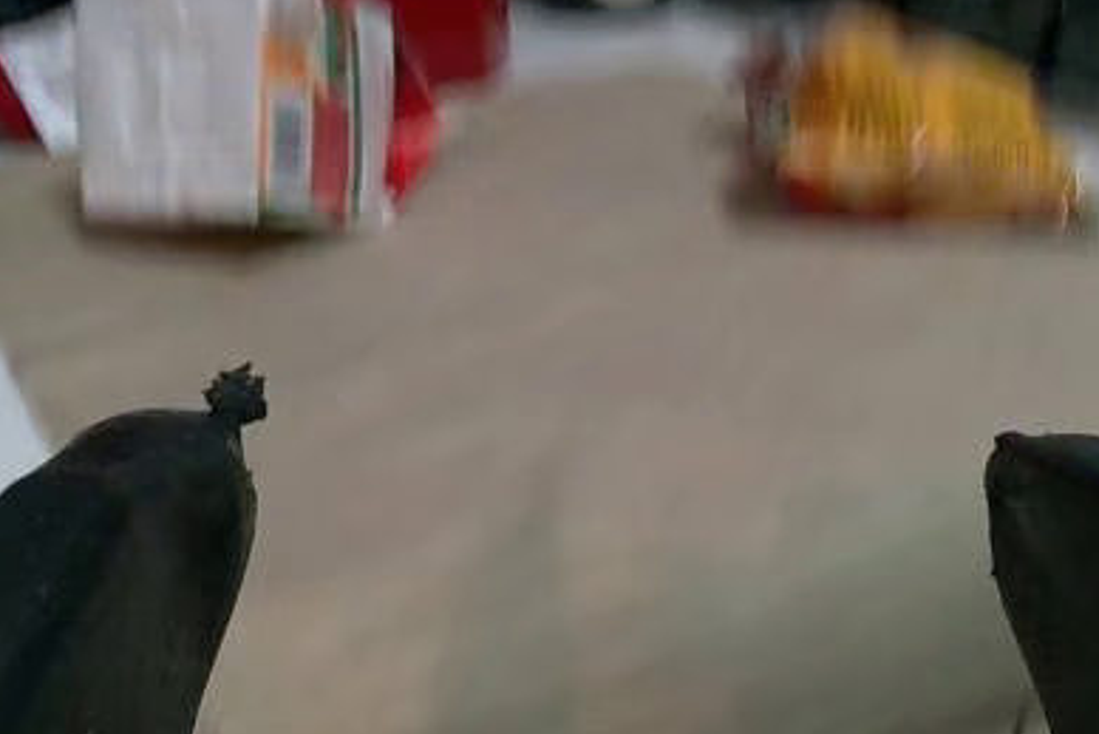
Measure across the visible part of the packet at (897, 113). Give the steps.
Real size ≈ 8.7 cm
Edge pixels: (748, 110), (1045, 116)
Size in pixels = √((1045 - 748)² + (116 - 110)²) = 297 px
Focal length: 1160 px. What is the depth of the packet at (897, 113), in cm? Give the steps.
Depth = focal length · real size / size in pixels = 1160 · 8.7 / 297 = 34.0 cm
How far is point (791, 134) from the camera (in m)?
0.335
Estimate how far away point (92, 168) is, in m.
0.347
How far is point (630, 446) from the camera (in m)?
0.240
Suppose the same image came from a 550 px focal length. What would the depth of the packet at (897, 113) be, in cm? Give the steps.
Depth = focal length · real size / size in pixels = 550 · 8.7 / 297 = 16.1 cm
